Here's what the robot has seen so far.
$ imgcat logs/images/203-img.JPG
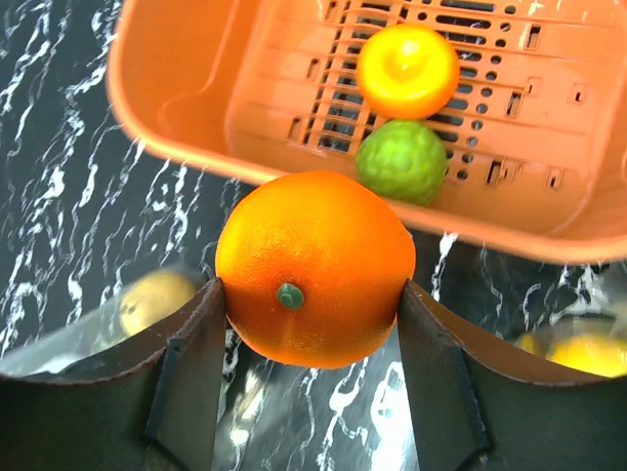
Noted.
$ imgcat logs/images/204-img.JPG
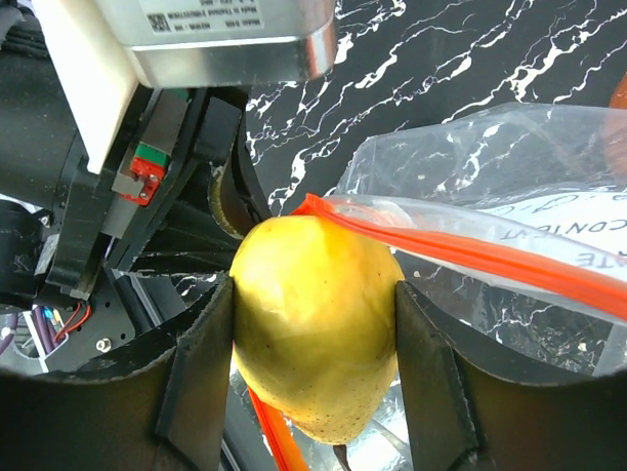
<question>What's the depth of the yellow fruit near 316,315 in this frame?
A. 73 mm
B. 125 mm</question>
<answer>B. 125 mm</answer>
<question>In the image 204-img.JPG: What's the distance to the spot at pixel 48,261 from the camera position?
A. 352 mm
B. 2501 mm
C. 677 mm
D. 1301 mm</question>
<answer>A. 352 mm</answer>
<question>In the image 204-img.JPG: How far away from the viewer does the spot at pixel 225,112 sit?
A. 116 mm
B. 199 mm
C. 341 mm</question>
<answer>A. 116 mm</answer>
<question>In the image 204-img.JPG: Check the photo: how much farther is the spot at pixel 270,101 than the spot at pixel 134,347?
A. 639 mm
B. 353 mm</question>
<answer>B. 353 mm</answer>
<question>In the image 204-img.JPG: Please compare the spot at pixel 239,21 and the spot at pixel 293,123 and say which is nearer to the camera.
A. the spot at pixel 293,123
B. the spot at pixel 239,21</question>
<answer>B. the spot at pixel 239,21</answer>
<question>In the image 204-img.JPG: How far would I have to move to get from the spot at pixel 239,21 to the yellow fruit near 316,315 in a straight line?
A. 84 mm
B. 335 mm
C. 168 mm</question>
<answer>A. 84 mm</answer>
